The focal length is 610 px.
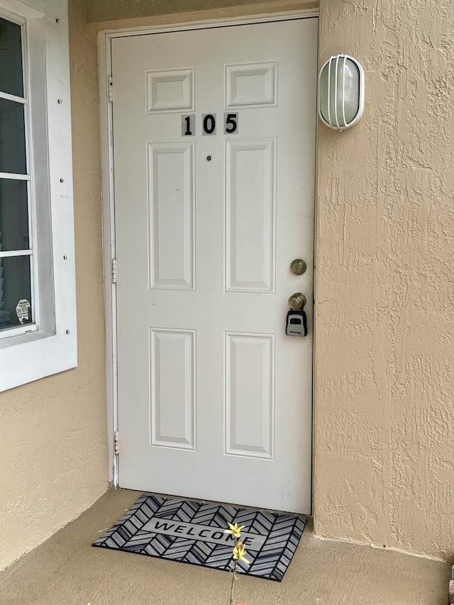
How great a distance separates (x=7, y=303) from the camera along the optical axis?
2516mm

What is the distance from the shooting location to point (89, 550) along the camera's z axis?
256 cm

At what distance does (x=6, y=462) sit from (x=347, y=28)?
2.17 m

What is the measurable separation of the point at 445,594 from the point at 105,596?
4.10 ft

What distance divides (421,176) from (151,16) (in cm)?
136

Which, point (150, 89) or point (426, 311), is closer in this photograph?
point (426, 311)

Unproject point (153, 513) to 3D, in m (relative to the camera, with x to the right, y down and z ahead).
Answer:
(-0.34, 0.98, 2.84)

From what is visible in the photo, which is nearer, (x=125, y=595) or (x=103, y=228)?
(x=125, y=595)

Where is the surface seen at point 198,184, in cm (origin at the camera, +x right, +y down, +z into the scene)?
(-13, -54, 280)

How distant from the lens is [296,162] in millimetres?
2666

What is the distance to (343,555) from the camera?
2510 millimetres

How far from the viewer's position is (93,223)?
289cm

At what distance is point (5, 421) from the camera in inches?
93.7

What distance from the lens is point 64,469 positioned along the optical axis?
9.02 feet

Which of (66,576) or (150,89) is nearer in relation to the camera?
(66,576)

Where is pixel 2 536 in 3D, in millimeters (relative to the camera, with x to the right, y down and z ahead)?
(-879, 916, 2393)

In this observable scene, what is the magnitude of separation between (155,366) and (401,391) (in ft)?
3.82

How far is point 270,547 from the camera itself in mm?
2539

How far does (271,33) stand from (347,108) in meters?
0.55

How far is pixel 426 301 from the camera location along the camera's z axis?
7.89ft

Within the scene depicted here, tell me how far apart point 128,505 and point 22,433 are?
72 centimetres
